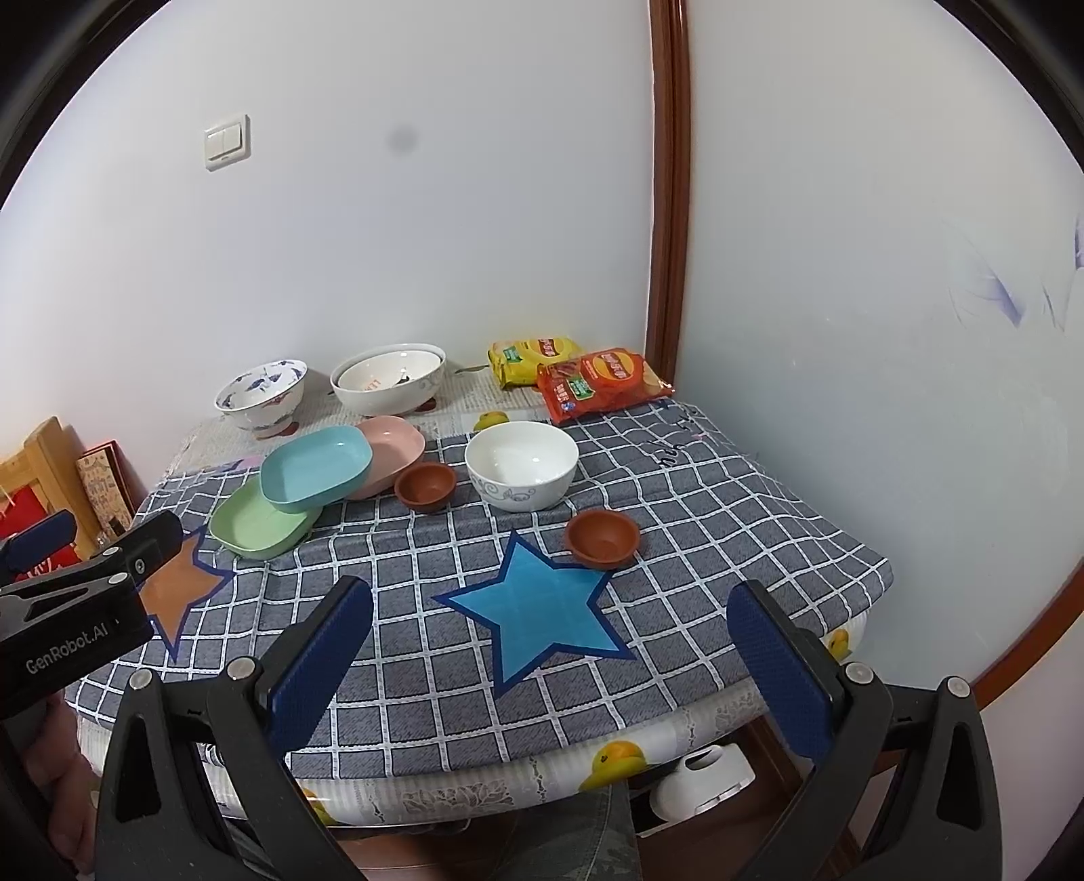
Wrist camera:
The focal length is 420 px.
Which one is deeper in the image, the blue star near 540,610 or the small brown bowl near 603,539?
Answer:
The small brown bowl.
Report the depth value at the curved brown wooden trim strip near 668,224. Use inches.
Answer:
27.3 inches.
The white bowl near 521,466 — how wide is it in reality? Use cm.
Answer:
11.8 centimeters.
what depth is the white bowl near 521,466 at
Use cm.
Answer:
49.1 centimeters.
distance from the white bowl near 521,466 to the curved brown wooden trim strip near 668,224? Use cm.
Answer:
57.2 centimeters.
